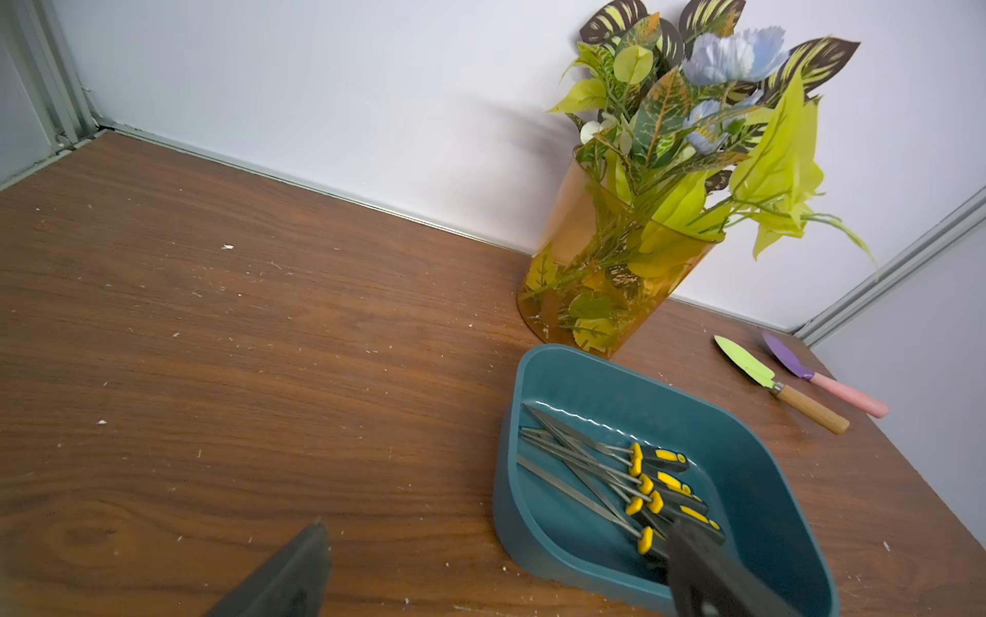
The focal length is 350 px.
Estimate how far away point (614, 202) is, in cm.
30.4
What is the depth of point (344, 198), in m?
0.456
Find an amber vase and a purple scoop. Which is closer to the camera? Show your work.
Amber vase: pixel (611, 262), depth: about 33.5 cm
Purple scoop: pixel (778, 348), depth: about 60.9 cm
Comparison: 33.5 < 60.9
Closer: amber vase
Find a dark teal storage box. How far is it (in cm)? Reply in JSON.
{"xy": [727, 483], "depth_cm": 32.8}
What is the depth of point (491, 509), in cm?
25.2
